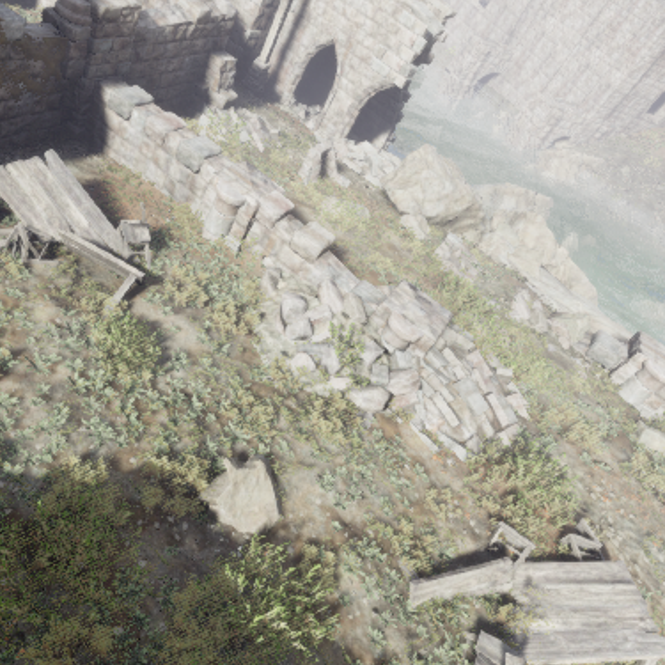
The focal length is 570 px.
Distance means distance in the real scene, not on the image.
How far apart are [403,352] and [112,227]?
6.45 metres

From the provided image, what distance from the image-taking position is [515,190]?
28231mm

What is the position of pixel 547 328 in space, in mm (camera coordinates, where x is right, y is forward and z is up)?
(5443, 15778, 185)

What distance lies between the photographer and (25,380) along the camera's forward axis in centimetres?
823

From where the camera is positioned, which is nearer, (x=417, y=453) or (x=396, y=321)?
(x=417, y=453)

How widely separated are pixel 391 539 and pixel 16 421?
579cm

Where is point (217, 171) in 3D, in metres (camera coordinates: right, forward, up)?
(-2.63, 12.31, 3.67)

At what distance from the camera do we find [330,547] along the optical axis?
28.1ft

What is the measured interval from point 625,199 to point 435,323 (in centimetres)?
3026

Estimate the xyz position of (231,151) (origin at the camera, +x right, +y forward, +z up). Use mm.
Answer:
(-3041, 16233, 5416)

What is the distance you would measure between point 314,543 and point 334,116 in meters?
16.7

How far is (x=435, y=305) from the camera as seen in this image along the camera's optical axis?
41.1 feet

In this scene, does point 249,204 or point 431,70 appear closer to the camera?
point 249,204

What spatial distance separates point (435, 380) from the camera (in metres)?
11.7

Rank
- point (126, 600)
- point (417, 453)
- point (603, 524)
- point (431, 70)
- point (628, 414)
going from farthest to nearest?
point (431, 70) > point (628, 414) > point (603, 524) > point (417, 453) > point (126, 600)

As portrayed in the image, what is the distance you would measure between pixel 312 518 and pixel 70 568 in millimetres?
3511

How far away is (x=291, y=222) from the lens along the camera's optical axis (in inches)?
498

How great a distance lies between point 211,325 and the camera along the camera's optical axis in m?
10.6

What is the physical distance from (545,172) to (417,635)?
34.3m

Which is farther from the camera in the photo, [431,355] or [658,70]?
[658,70]

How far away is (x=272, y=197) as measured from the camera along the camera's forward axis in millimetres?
12457

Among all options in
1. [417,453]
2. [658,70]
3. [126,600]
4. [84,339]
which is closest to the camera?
[126,600]

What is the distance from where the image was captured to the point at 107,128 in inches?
517
